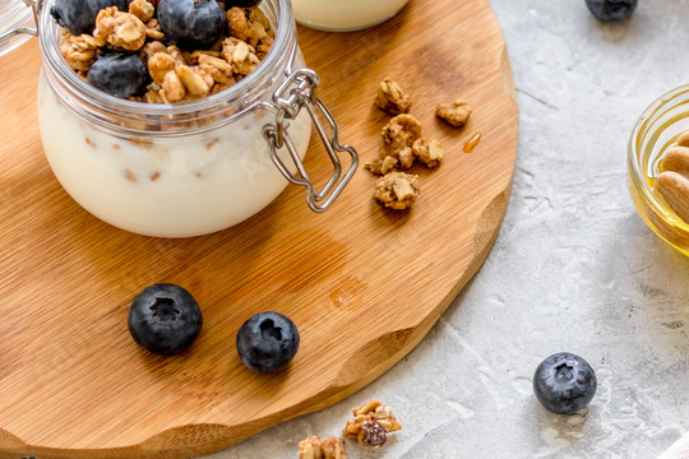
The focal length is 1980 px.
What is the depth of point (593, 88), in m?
0.590
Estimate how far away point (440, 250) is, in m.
0.539
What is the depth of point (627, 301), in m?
0.543
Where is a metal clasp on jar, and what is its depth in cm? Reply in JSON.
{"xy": [322, 123], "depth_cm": 53.5}
